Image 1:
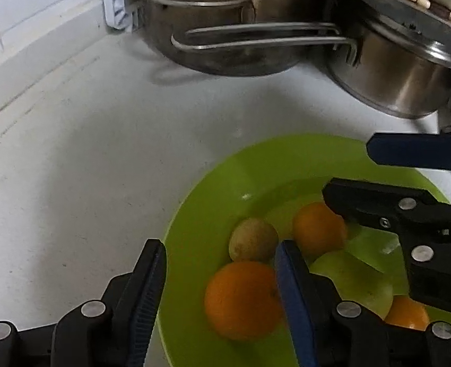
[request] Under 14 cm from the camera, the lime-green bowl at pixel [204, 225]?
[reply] No
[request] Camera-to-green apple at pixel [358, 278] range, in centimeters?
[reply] 14.2 cm
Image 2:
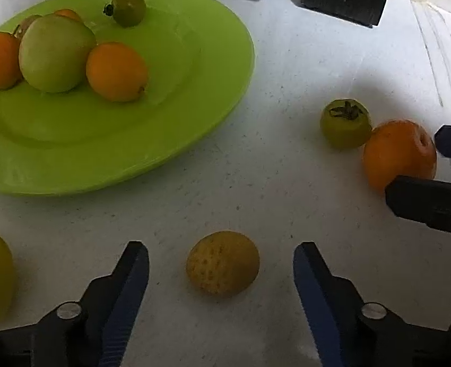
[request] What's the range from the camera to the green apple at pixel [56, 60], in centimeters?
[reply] 15.5 cm
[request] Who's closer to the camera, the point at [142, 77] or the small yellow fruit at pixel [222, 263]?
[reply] The small yellow fruit at pixel [222, 263]
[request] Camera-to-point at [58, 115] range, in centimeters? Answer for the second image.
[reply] 17.2 cm
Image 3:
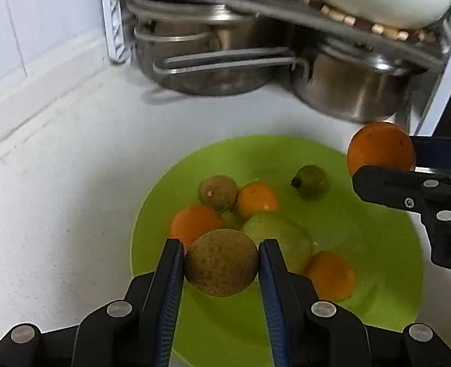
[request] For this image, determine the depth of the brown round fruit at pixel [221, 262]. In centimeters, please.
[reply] 10.9 cm
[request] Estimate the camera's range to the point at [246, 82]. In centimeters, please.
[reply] 37.1 cm
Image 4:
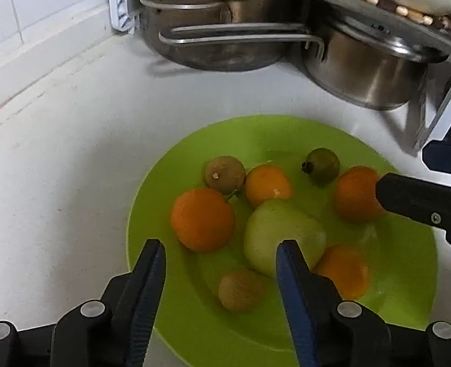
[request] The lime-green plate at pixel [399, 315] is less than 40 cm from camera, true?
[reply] Yes
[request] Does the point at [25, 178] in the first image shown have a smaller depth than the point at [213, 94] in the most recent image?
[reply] Yes
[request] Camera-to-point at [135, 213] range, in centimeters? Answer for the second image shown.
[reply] 14.9 cm
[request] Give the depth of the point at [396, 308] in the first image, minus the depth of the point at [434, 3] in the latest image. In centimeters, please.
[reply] -4.6 cm
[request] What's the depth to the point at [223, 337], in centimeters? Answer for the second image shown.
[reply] 12.1 cm
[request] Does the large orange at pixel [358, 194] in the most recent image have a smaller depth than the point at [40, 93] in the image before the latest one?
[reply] Yes
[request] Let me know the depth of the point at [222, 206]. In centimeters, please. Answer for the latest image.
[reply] 19.3 cm
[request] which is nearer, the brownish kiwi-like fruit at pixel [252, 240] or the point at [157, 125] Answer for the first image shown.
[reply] The brownish kiwi-like fruit at pixel [252, 240]
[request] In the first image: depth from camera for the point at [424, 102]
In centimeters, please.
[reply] 27.7 cm
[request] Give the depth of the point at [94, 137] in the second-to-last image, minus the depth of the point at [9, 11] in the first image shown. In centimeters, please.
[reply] 10.2 cm
